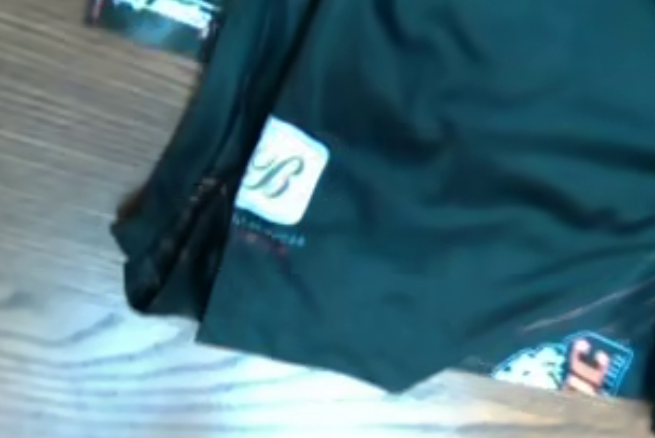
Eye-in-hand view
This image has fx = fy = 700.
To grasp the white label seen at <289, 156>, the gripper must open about 2.6 cm.
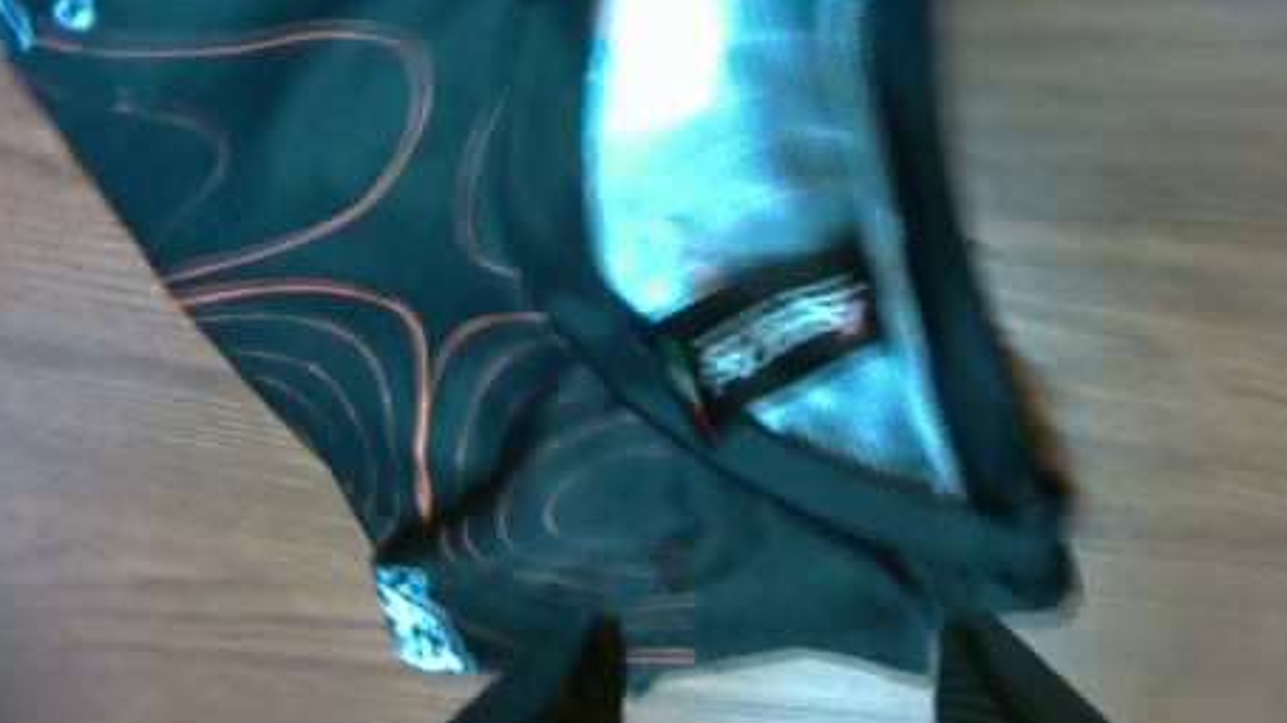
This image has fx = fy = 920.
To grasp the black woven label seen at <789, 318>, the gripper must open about 3.0 cm.
